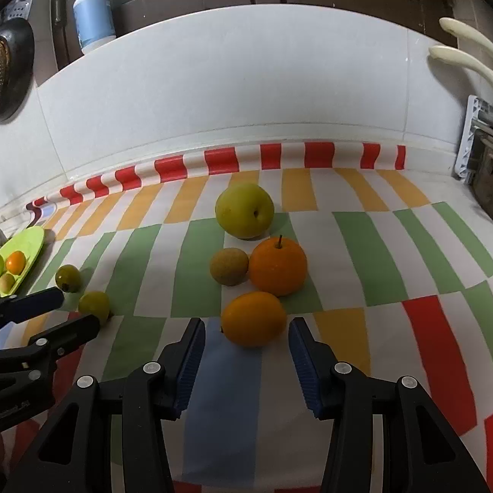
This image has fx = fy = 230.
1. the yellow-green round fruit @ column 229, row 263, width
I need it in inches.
1.1 inches
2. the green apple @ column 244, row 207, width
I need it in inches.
1.9 inches
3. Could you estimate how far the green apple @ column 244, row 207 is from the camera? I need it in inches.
The green apple @ column 244, row 207 sits about 7.2 inches away.
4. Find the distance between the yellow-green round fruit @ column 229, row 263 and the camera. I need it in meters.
About 0.163 meters from the camera.
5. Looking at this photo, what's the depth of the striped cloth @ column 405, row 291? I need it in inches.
5.9 inches from the camera.
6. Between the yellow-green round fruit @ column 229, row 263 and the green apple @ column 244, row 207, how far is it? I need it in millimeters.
I'd say 50 millimeters.
